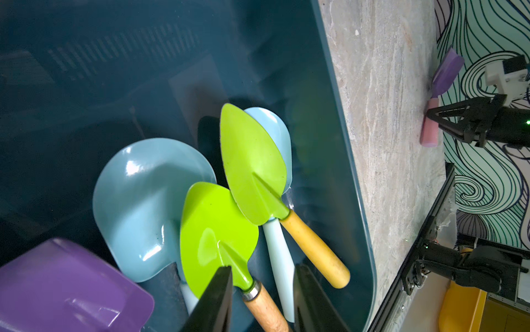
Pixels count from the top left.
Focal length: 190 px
Input: Teleop here — fingers closer to the pale blue shovel at 148,176 or the yellow handle at 323,257? Reply in plain English.
Output: Looks like the pale blue shovel.
